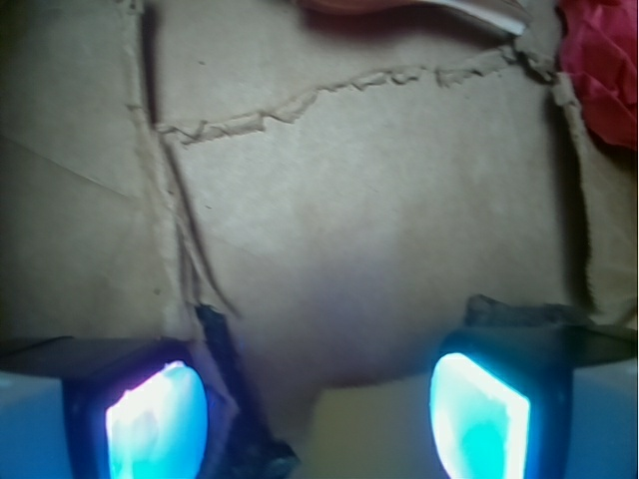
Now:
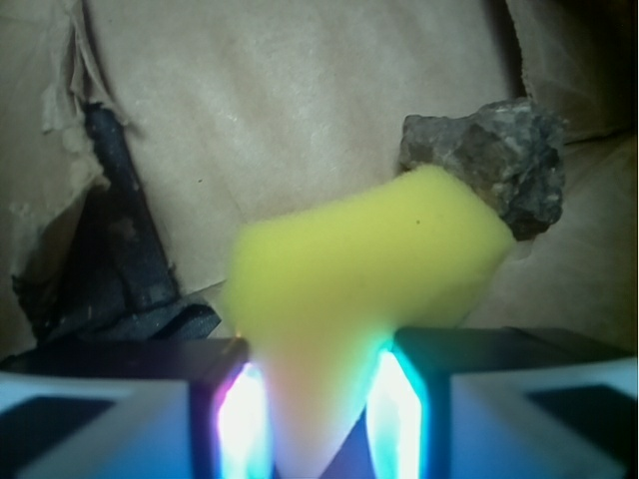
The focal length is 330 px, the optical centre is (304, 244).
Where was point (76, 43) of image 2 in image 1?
[185, 246]
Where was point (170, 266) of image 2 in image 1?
[260, 418]
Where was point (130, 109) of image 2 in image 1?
[229, 292]
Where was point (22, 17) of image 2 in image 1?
[116, 191]
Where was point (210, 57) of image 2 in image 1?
[300, 247]
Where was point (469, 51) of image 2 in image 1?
[535, 235]
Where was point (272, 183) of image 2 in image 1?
[349, 357]
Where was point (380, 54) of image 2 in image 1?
[453, 243]
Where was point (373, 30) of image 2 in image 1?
[449, 219]
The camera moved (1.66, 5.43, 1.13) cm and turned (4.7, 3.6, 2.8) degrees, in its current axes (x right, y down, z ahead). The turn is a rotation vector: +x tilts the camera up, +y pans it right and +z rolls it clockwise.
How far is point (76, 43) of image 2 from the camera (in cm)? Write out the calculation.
Match in image 1: (185, 246)
Lens distortion: too large to triangulate
Estimated depth: about 6.9 cm
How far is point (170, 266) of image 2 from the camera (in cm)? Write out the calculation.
Match in image 1: (260, 418)
Lens distortion: small
Without the rotation = (260, 418) rotated by (-4.7, -3.6, -2.8) degrees = (246, 459)
Shift in y = 459 - 266 = 193 px
Pixels from centre = 459 - 244 = 215 px
Depth = (focal length * move down - pixels from centre * move ahead) / shift = (330 * 5.43 - 215 * 1.13) / 193 = (1791.9 - 242.95) / 193 = 1548.95 / 193 = 8.0 cm
